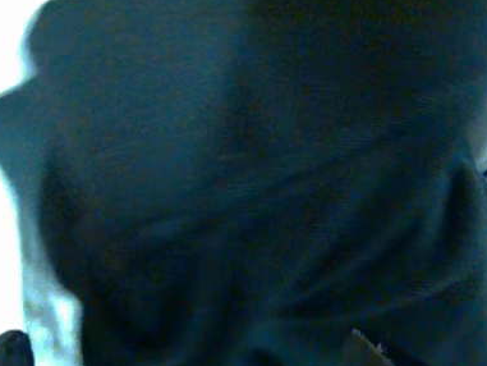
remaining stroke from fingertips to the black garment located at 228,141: 3.9in
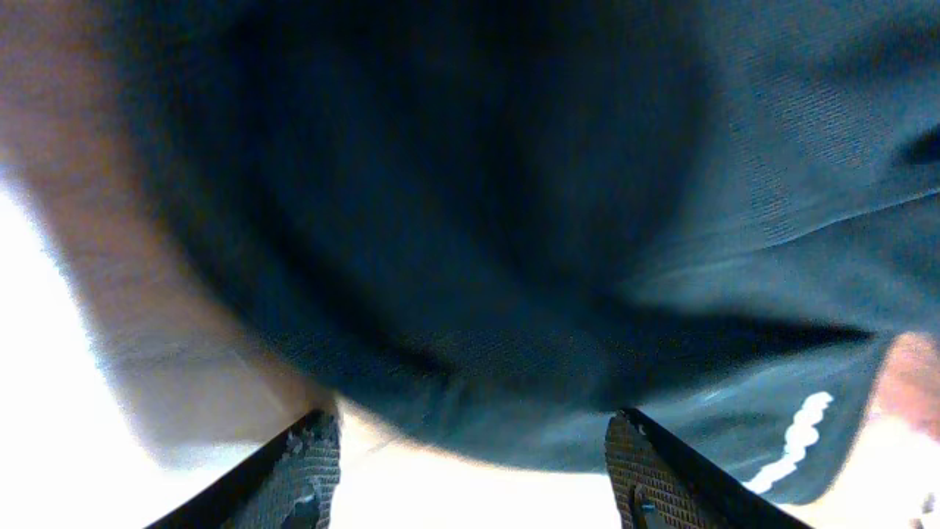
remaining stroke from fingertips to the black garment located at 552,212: 0.7in
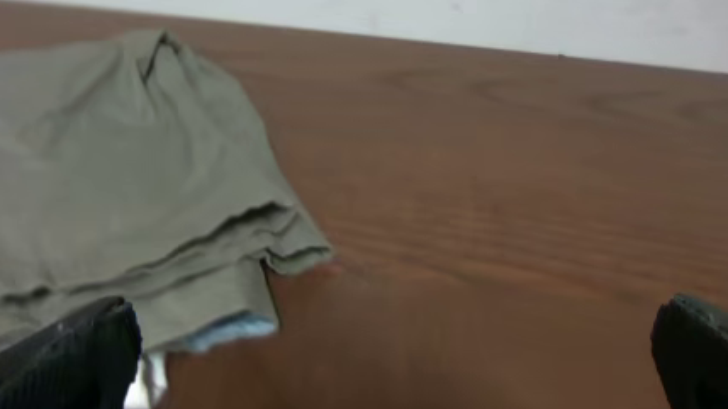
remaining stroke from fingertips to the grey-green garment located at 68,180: 7.0in
